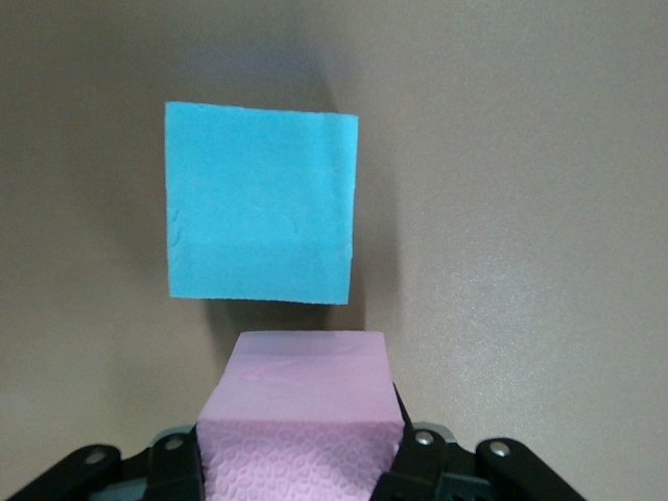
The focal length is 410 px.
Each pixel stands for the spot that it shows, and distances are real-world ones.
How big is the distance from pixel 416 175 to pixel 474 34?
6.3cm

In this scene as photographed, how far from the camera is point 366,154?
0.180 meters

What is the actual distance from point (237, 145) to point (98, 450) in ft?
0.307

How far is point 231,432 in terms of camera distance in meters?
0.111

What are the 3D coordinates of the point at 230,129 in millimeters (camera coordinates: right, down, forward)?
(-32, -37, 122)

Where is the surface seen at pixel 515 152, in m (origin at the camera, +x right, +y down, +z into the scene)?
(0.078, -0.043, 0.175)

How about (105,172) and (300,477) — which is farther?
(105,172)

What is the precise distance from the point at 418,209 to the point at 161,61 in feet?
0.438

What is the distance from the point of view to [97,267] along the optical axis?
19.9cm

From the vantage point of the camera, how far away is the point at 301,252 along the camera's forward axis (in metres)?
0.128

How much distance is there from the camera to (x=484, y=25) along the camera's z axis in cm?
16.8

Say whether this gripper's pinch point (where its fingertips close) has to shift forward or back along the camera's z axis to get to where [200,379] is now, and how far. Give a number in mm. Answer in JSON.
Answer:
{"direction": "forward", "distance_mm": 41}

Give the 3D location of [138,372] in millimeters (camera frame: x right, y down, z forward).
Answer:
(-102, 62, 207)

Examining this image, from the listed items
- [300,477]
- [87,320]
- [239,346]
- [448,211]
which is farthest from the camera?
[87,320]

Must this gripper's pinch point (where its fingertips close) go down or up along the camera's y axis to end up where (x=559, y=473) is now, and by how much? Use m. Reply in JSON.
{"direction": "down", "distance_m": 0.049}

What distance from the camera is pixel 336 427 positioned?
11.0 cm

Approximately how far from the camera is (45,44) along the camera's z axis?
183mm

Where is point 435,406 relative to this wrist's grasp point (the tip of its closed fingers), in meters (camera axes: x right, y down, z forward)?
(0.059, 0.016, 0.033)

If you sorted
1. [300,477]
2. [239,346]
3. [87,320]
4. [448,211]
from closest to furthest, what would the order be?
[300,477] → [239,346] → [448,211] → [87,320]

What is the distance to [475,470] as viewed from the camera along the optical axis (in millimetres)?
107

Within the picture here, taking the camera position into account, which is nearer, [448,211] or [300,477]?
[300,477]

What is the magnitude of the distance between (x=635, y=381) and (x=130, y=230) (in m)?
0.249

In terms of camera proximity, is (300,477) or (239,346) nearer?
(300,477)

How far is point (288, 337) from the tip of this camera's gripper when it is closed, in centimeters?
2.6

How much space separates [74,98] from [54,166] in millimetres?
34

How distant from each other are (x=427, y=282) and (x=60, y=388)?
0.651 ft

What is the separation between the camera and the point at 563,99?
170 mm
